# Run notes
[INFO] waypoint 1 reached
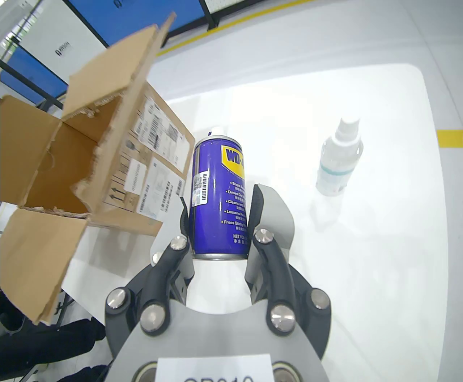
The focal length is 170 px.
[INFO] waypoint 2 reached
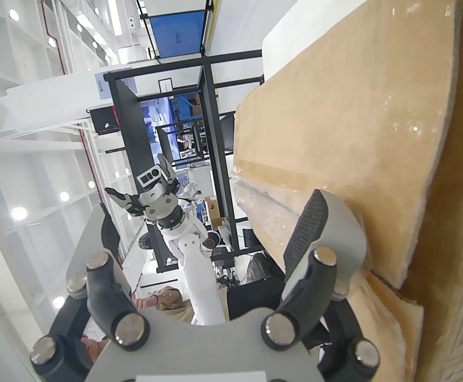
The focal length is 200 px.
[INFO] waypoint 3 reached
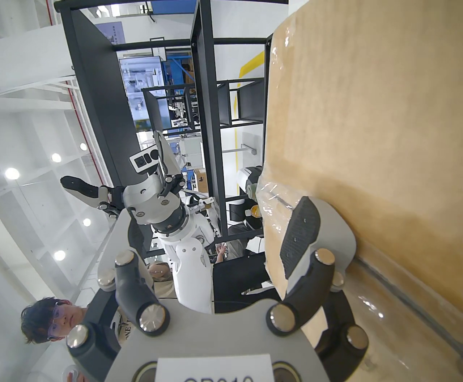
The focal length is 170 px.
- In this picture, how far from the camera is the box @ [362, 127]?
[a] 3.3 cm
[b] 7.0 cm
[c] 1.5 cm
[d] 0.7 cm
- b
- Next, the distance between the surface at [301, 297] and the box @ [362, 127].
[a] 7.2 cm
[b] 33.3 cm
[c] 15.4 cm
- a
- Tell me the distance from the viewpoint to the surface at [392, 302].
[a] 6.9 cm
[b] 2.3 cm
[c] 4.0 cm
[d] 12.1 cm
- a
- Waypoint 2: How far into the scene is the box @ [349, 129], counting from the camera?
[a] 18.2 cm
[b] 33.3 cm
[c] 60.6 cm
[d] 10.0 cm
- d
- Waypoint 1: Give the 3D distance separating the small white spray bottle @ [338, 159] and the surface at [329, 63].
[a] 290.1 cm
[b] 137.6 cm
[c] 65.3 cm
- b
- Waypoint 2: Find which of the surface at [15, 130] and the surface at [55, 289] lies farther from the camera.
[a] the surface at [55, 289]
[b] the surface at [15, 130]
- a
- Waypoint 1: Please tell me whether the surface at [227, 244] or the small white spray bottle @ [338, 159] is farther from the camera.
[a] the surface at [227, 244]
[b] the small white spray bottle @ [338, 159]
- b
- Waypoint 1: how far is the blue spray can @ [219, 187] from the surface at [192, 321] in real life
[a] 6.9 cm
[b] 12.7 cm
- a
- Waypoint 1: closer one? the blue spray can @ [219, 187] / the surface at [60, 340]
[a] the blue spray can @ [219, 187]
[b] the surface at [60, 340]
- a
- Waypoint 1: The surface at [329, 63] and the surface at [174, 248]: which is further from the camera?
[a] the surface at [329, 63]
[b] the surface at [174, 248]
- a
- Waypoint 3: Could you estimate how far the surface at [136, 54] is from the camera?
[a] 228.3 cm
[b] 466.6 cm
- a
